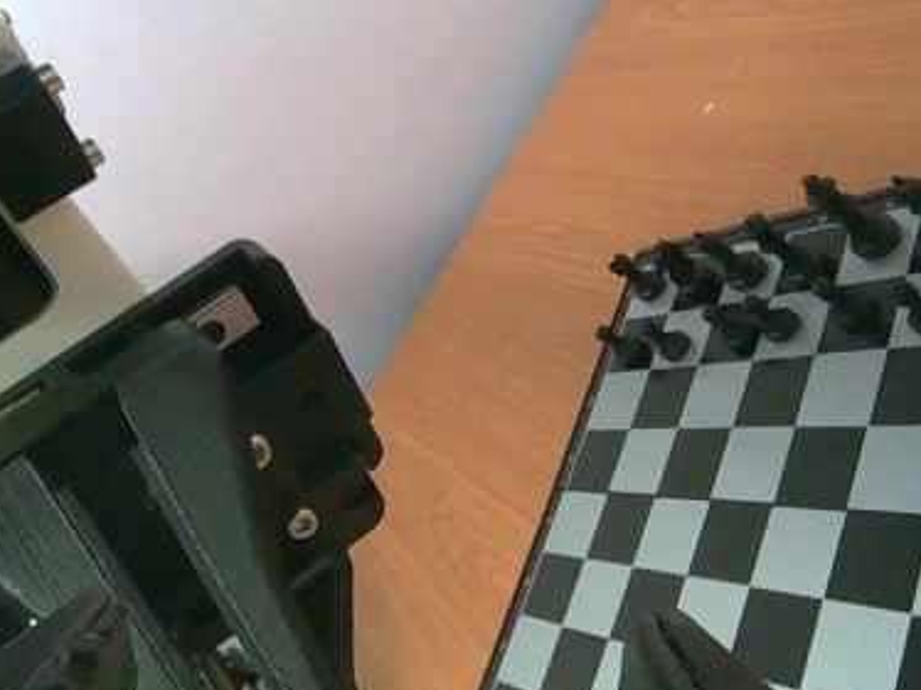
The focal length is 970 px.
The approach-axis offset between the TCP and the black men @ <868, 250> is 27.7 cm.
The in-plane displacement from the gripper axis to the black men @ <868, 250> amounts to 18.9 cm to the right and 8.1 cm down.
